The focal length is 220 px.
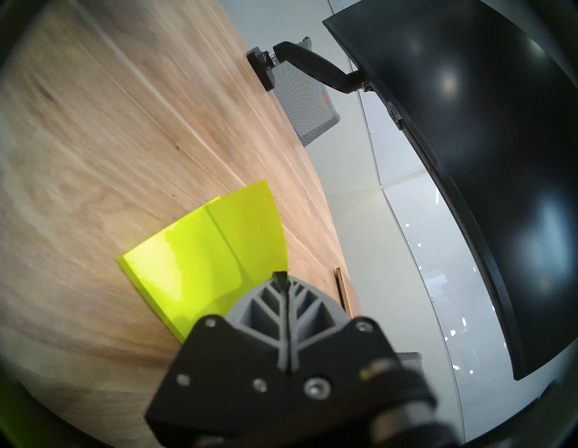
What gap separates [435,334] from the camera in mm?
1852

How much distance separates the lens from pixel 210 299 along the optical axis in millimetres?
109

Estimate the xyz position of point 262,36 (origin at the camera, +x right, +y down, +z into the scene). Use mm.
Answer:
(-178, -1373, 1489)

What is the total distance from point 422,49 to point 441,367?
8.007ft

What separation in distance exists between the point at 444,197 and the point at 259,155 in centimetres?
26.1

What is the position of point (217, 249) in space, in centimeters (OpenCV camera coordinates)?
(-3.9, 1.8, 12.4)

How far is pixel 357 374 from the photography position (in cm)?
5.3

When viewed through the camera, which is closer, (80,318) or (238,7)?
(80,318)

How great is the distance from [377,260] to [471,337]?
1.211 meters

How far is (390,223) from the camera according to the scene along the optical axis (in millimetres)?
2646

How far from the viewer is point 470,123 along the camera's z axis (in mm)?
264

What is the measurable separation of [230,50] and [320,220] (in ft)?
1.343

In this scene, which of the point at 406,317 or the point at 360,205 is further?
the point at 360,205

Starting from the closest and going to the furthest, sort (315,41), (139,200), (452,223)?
(139,200) < (315,41) < (452,223)

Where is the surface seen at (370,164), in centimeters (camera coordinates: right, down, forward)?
(107.5, -69.3, 274.7)

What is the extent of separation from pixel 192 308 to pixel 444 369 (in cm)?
253.0

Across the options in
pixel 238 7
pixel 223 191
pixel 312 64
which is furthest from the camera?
pixel 238 7

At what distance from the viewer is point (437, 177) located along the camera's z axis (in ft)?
0.904

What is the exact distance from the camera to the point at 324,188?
3.049 meters

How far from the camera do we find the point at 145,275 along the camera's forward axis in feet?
0.301

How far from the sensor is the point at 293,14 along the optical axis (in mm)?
1378

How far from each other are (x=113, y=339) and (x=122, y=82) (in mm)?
140

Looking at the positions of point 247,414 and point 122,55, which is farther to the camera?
point 122,55
